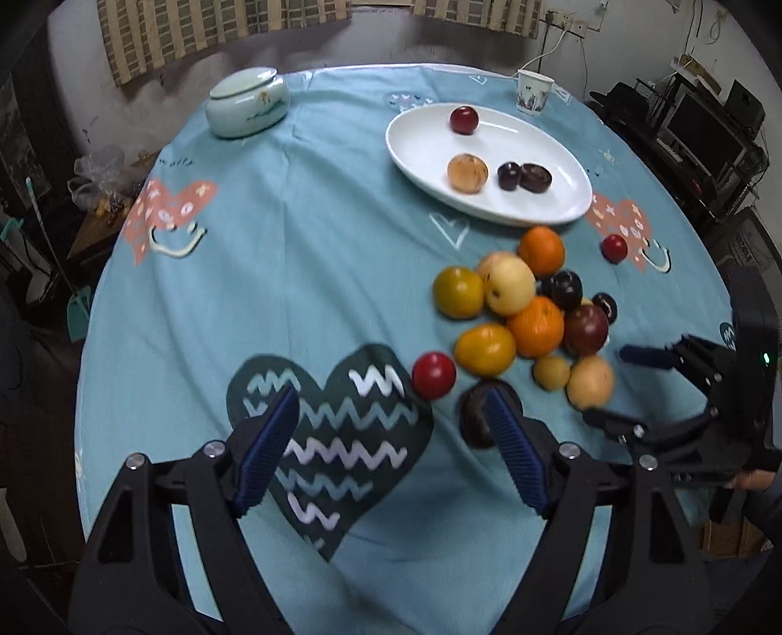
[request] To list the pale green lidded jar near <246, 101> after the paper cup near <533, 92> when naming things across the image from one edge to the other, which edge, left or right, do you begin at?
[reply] right
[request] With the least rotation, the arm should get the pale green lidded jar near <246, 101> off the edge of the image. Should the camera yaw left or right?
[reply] right
